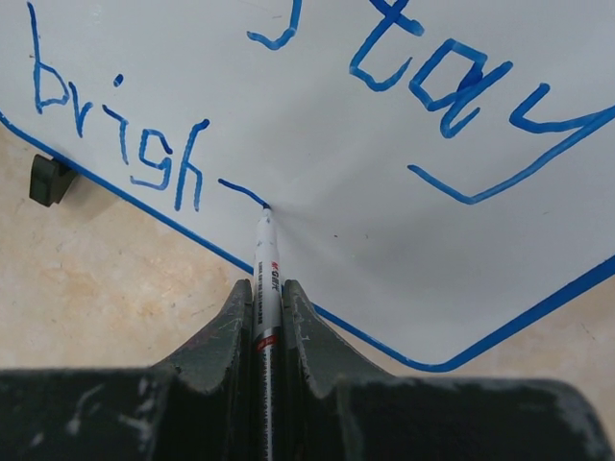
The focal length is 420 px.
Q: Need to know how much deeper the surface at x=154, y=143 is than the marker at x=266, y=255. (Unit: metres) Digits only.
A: 0.039
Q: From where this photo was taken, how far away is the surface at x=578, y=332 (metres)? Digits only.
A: 0.259
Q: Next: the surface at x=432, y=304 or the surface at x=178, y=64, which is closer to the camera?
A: surface at x=178, y=64
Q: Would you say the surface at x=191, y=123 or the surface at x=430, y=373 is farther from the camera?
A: surface at x=430, y=373
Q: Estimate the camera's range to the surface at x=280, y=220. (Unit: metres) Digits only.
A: 0.199
